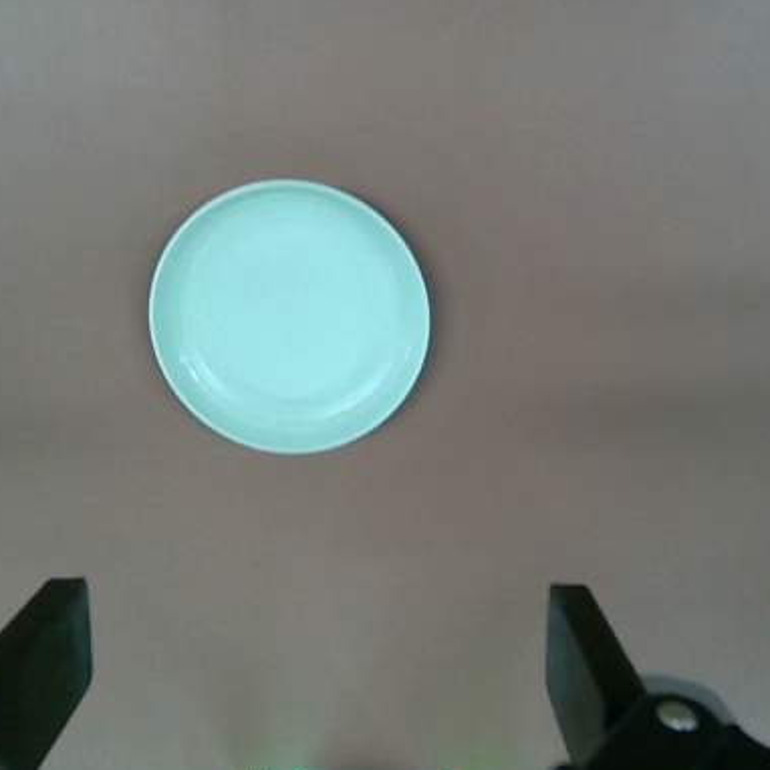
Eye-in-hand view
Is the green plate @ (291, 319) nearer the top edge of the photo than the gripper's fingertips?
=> Yes.
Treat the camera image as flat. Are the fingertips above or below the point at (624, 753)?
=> In the camera image, the fingertips are above the point at (624, 753).
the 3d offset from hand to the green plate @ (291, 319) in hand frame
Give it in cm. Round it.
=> 5 centimetres left, 1 centimetre up and 41 centimetres forward, relative to the hand.
